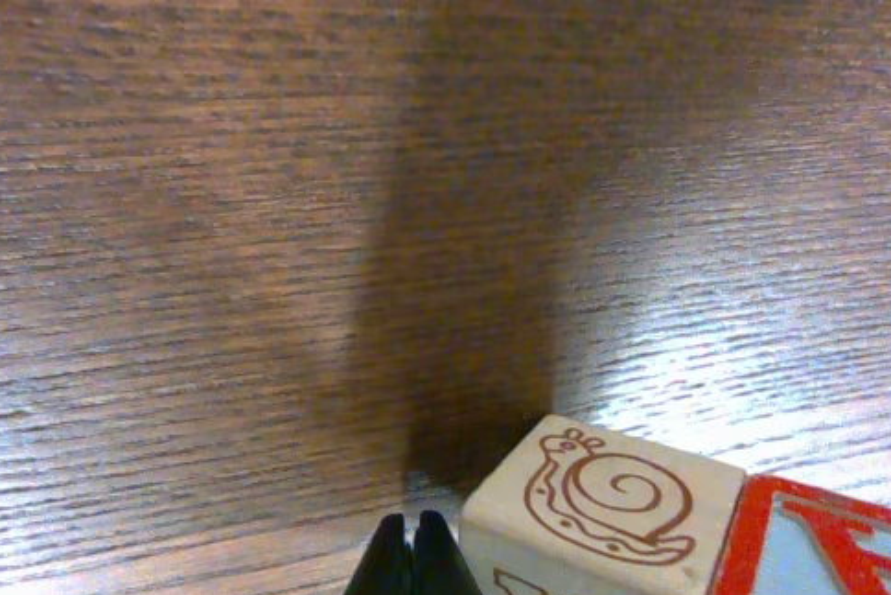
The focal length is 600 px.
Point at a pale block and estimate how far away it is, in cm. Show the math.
Location: (597, 516)
Edges: (462, 514), (708, 585)
Apparent size = √((708 − 462)² + (585 − 514)²) = 256 px
Physical size ≈ 3.1 cm
Distance = focal length × physical size / apparent size = 600 × 3.1 / 256 = 7.3 cm
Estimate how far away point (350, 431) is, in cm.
9.4
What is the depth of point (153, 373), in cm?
8.3
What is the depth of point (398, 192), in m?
0.082
